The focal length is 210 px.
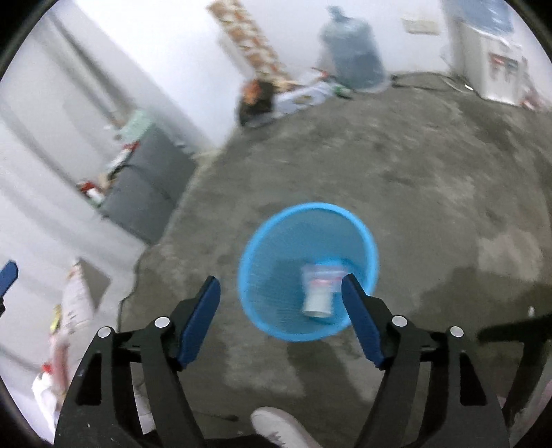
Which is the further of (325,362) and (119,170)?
(119,170)

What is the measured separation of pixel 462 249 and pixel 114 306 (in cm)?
168.9

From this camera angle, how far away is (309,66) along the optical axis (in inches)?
41.13

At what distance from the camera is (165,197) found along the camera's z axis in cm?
107.9

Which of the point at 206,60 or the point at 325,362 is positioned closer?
the point at 325,362

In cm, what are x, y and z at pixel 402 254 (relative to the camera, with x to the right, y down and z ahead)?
(33.8, 7.2, 52.6)

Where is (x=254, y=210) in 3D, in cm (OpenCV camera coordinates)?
(-11.1, -7.2, 85.7)

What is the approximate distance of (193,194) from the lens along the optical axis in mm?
1162

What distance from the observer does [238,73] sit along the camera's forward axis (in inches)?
49.83

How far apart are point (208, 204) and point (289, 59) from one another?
3.400 ft

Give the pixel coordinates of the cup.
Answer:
[316,303]

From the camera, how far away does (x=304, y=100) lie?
1.027m

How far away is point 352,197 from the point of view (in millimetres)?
688

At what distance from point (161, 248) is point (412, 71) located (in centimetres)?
181.1

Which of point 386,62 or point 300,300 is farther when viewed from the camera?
point 386,62

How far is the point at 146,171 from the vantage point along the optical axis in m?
0.953

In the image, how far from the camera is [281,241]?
492mm

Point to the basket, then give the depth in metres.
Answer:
[262,247], 0.464 metres

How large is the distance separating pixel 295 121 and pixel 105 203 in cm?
112.7

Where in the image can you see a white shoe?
[278,426]
